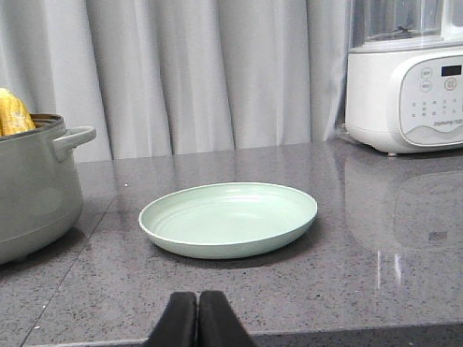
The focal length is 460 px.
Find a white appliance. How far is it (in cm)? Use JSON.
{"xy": [421, 88], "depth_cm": 69.5}
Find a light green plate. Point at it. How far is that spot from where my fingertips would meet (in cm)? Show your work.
Where the fingertips would meet: at (198, 326), depth ≈ 12.0 cm
Light green plate: at (232, 220), depth ≈ 54.5 cm
Ahead = object depth − fingertip depth = 54.5 − 12.0 = 42.5 cm
Right of the fingertips ≈ 4.0 cm
Down from the fingertips ≈ -1.9 cm
Straight-line distance = √(ahead² + right² + down²) = √(42.5² + 4.0² + (-1.9)²) = 42.7 cm
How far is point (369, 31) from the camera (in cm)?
84.2
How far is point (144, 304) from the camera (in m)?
0.395
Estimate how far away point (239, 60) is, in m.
0.897
